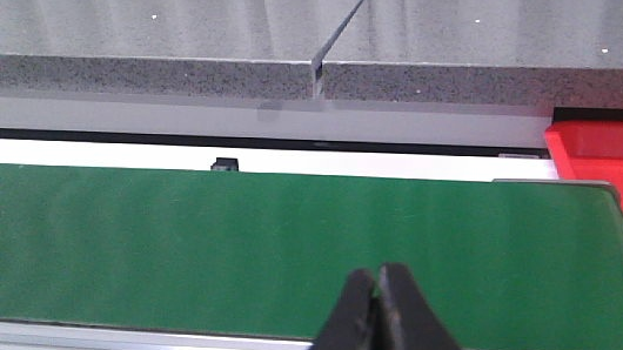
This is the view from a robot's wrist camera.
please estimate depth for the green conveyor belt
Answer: approx. 30.1 centimetres
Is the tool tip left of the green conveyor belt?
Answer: yes
